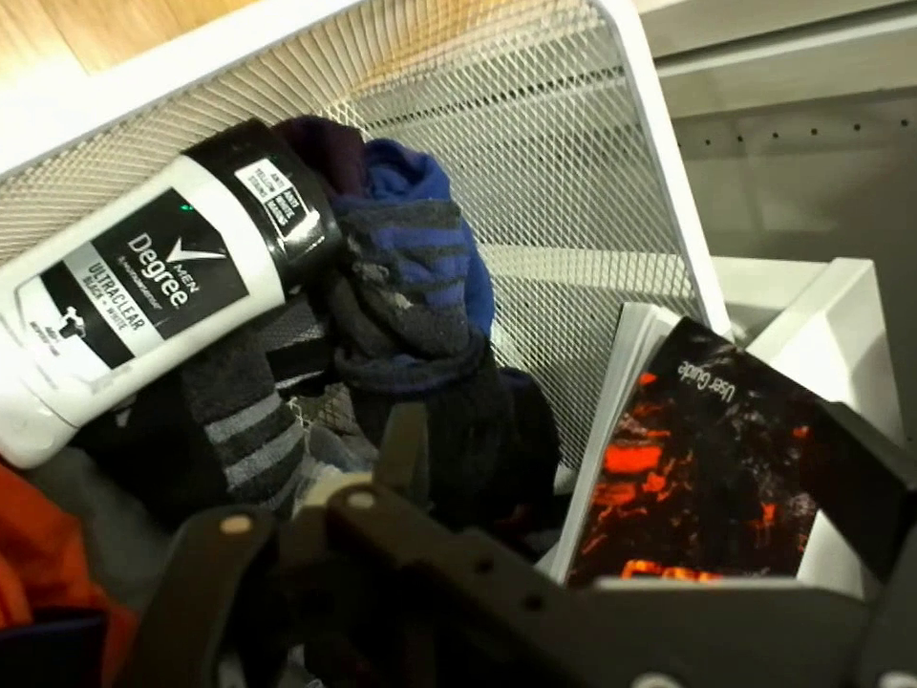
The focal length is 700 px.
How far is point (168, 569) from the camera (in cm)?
9.8
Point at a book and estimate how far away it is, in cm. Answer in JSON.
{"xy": [693, 509], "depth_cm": 25.2}
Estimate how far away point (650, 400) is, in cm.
22.3
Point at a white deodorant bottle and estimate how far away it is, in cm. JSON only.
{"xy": [43, 342], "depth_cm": 24.5}
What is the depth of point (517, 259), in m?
0.373
